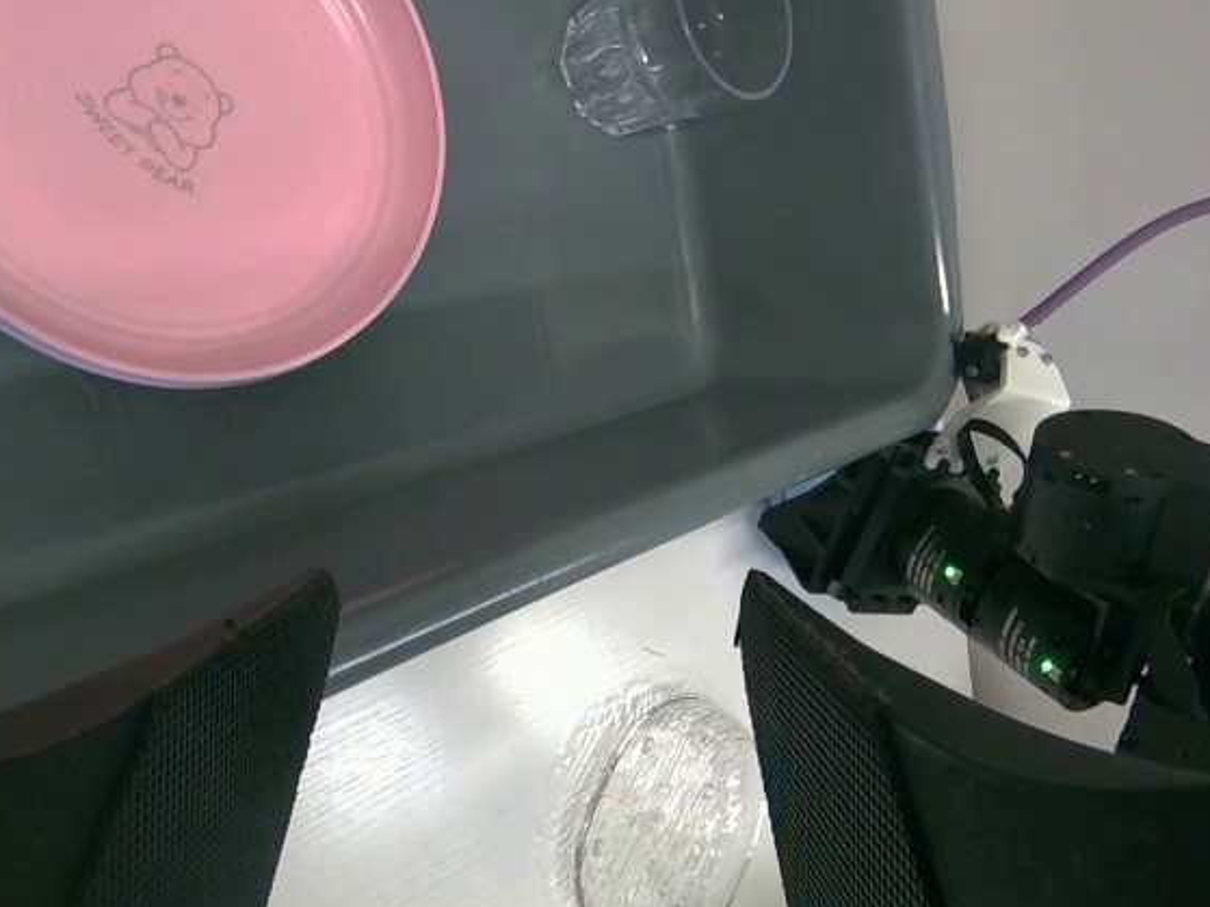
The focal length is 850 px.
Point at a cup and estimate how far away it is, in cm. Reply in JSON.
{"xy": [685, 37], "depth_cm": 37.6}
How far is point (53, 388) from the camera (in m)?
0.292
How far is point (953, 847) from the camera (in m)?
0.067
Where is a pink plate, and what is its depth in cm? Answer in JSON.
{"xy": [165, 167], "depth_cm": 29.9}
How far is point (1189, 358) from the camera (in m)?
0.600
